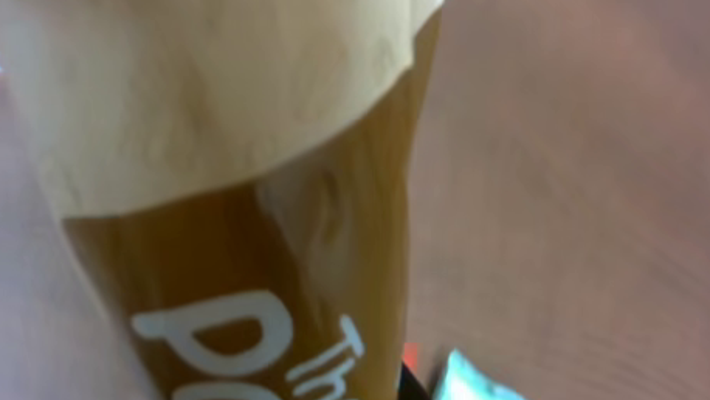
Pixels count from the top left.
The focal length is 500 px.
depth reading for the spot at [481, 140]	334 millimeters.
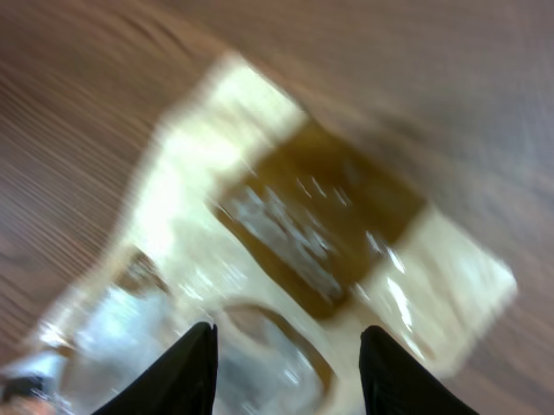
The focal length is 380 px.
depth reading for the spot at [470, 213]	147 millimeters.
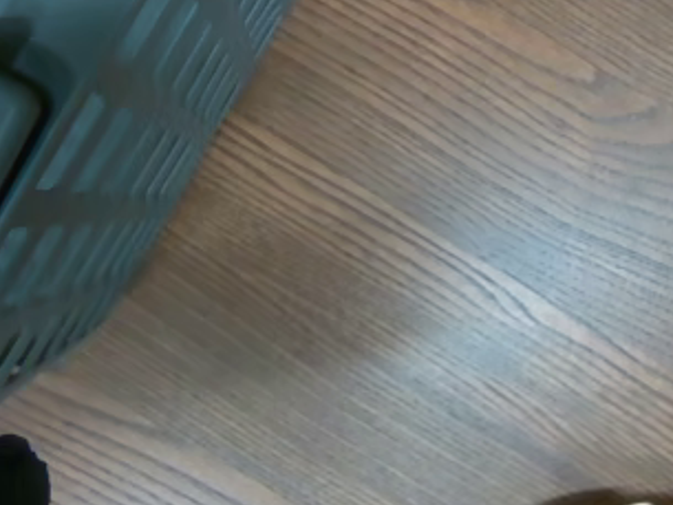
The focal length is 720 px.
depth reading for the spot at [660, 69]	374 millimeters.
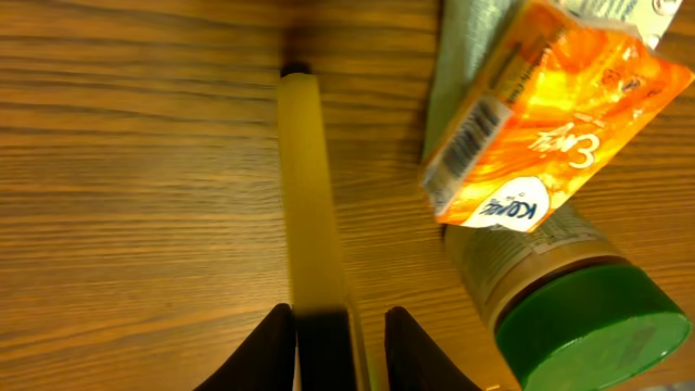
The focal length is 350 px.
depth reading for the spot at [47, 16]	108 millimeters.
